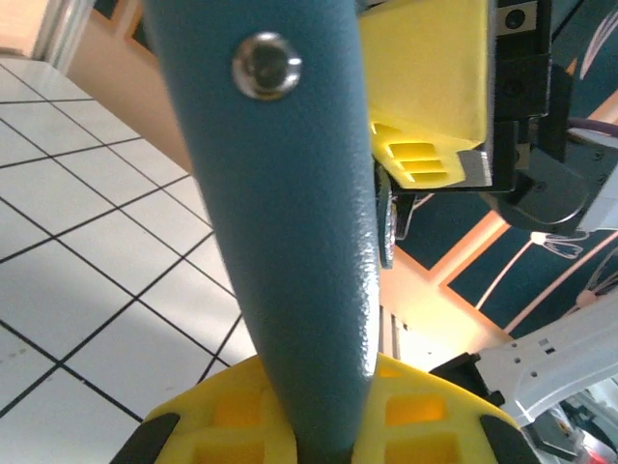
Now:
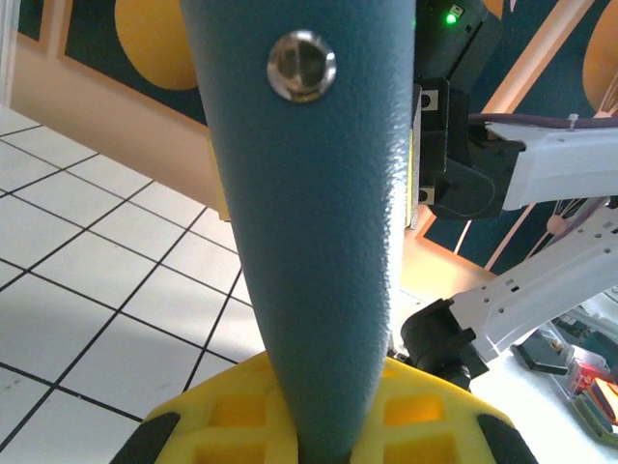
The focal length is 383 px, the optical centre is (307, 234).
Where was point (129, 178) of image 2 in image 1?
[167, 167]
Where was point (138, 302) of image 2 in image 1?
[157, 293]
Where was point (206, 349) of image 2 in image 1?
[217, 357]
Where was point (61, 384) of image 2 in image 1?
[66, 363]
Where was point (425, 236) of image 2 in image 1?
[449, 285]
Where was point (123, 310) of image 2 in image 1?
[140, 298]
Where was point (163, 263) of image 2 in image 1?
[187, 258]
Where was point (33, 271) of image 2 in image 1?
[60, 238]
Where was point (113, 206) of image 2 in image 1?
[147, 191]
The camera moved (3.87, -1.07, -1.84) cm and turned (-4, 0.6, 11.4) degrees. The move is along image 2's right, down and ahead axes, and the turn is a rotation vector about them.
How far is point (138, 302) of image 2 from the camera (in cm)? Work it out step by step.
Same point in image 1: (157, 293)
Lens distortion: small
With the camera's turn undone = (157, 293) rotated by (4, -0.6, -11.4) degrees = (166, 295)
Parallax in x = 166 - 138 = 28 px
Pixels from centre = 166 - 307 = -141 px
Depth = (focal length · move right - pixels from centre · move ahead) / parallax = (383 · 3.87 - (-141) · (-1.84)) / 28 = (1482.21 - 259.44) / 28 = 1222.77 / 28 = 43.7 cm
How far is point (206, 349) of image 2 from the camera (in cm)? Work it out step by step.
Same point in image 1: (217, 357)
Lens distortion: small
With the camera's turn undone = (217, 357) rotated by (4, -0.6, -11.4) degrees = (238, 344)
Parallax in x = 238 - 206 = 32 px
Pixels from centre = 238 - 307 = -69 px
Depth = (focal length · move right - pixels from centre · move ahead) / parallax = (383 · 3.87 - (-69) · (-1.84)) / 32 = (1482.21 - 126.96) / 32 = 1355.25 / 32 = 42.4 cm
